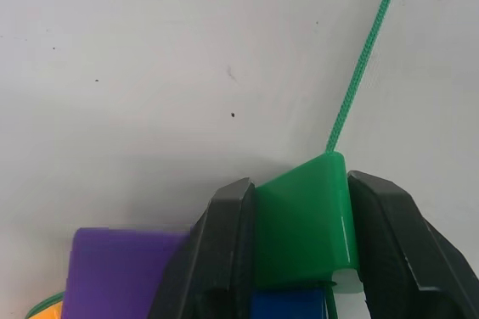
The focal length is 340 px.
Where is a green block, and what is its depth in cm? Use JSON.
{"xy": [304, 230], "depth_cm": 8.0}
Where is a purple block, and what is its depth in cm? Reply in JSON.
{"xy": [117, 265], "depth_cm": 8.6}
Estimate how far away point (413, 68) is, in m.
0.12
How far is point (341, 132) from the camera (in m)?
0.12
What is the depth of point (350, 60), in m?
0.12
